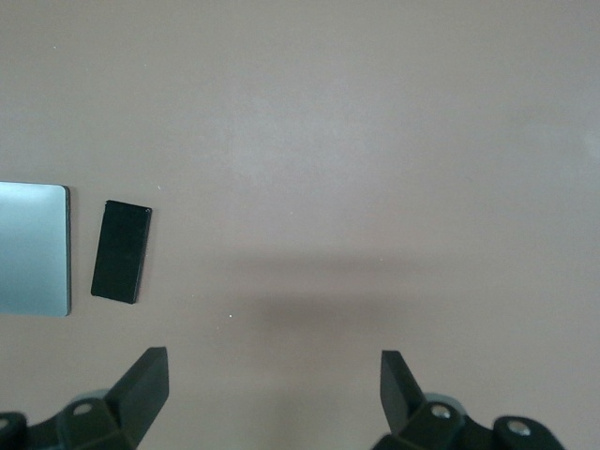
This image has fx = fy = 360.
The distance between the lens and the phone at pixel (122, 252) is 22 inches.
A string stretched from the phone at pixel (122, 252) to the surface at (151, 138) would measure 7 inches.
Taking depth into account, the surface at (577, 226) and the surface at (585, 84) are 9 inches apart.
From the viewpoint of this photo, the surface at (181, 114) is 22 inches away.
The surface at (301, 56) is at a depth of 22 inches.
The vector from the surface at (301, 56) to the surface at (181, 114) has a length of 8 inches.
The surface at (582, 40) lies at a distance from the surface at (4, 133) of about 35 inches.
